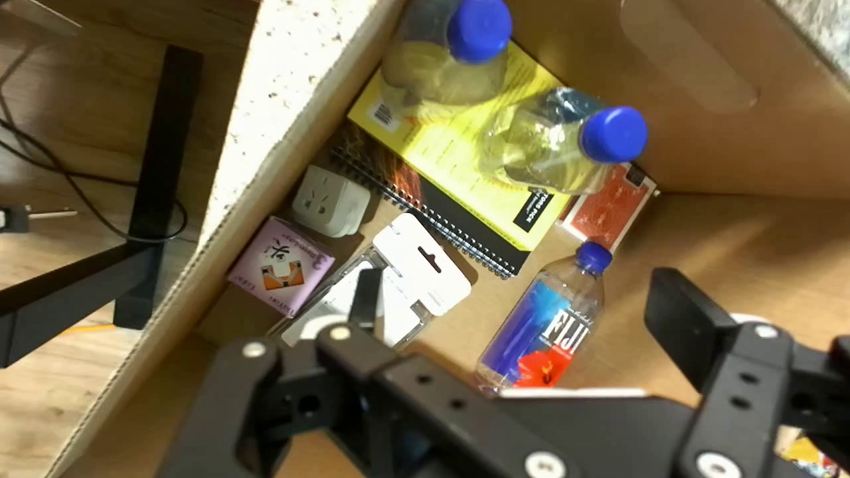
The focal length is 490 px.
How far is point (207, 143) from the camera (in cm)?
119.2
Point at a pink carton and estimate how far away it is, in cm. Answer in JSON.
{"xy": [282, 265], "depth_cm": 38.9}
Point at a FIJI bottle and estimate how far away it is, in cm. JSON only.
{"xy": [541, 325], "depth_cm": 45.0}
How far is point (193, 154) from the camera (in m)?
1.189
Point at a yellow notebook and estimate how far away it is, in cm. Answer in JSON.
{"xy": [458, 153], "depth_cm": 42.3}
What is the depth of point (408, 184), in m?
0.442
